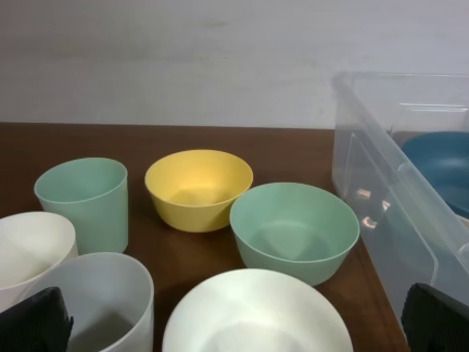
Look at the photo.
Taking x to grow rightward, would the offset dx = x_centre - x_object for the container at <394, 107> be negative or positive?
negative
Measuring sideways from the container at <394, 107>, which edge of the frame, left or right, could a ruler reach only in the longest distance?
left
